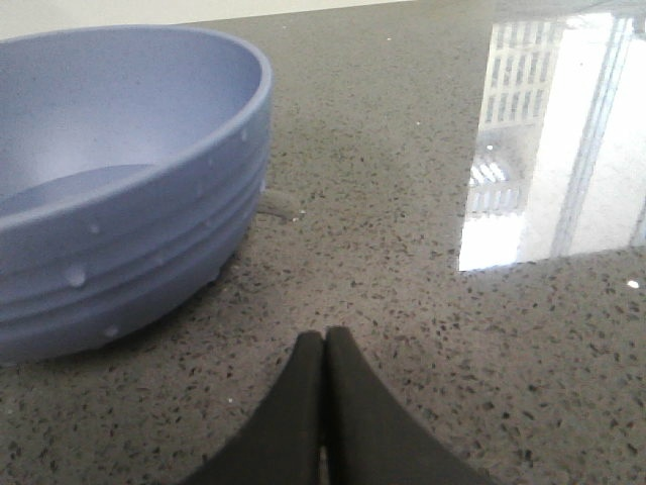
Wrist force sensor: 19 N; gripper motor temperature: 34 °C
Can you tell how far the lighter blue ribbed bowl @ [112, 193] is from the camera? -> 4.2 in
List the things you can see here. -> A blue bowl, a speckled countertop with a bright reflection, and a dark gripper tip.
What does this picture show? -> A close view from a robot's wrist or hand-held gripper shows part of a ribbed blue bowl on a shiny speckled surface, with a dark pointed shape at the bottom edge.
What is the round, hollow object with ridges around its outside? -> It is a bowl.
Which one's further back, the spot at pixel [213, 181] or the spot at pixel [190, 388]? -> The spot at pixel [190, 388]
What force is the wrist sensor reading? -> 19 N
